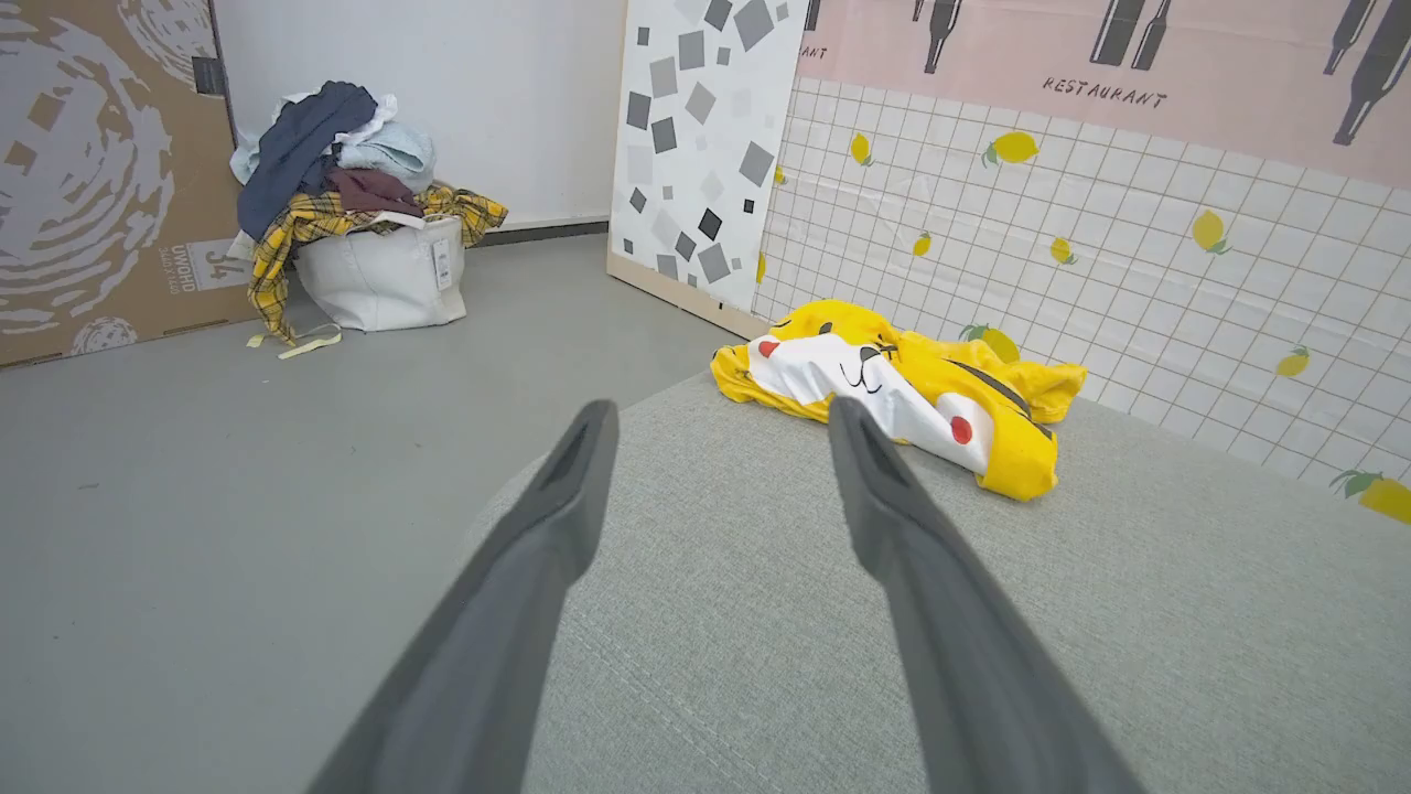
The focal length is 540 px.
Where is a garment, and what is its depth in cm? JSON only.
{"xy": [335, 111], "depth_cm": 103.5}
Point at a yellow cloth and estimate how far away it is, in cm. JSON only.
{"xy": [315, 218], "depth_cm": 99.9}
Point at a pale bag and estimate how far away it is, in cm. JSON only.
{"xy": [379, 279], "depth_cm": 113.2}
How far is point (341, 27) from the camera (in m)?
1.238
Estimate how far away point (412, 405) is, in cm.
101.3
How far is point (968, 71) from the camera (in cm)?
91.3
